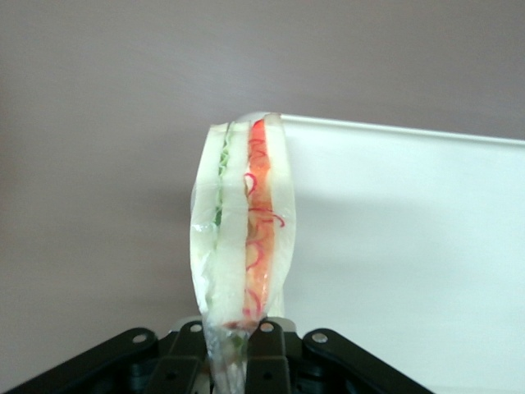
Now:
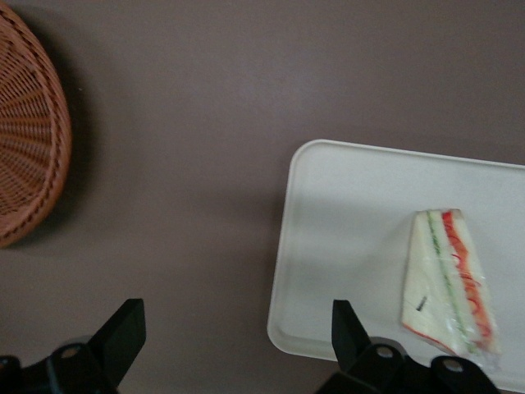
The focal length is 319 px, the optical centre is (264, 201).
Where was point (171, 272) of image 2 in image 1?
[76, 309]
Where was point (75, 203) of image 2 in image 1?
out of view
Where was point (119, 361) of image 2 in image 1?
on the gripper
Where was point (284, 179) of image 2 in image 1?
hidden
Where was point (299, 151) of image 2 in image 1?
hidden
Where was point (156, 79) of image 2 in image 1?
[27, 35]
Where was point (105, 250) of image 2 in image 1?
out of view
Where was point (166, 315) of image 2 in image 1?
hidden
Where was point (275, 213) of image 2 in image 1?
hidden
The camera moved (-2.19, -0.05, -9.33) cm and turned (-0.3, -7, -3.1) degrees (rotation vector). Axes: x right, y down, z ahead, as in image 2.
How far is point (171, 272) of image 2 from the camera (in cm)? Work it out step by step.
Same point in image 1: (76, 309)
Lens distortion: small
Without the rotation = (76, 309) rotated by (0.3, 7, 3.1) degrees = (120, 292)
Parallax in x = 120 - 171 = -51 px
Pixels from centre = 120 - 264 = -144 px
Depth = (focal length * move right - pixels from centre * move ahead) / parallax = (319 * (-2.19) - (-144) * (-9.33)) / (-51) = (-698.61 - 1343.52) / (-51) = -2042.13 / (-51) = 40.0 cm
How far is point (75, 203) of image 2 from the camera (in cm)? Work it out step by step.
Same point in image 1: out of view, so can't triangulate
Estimated depth: about 39.6 cm
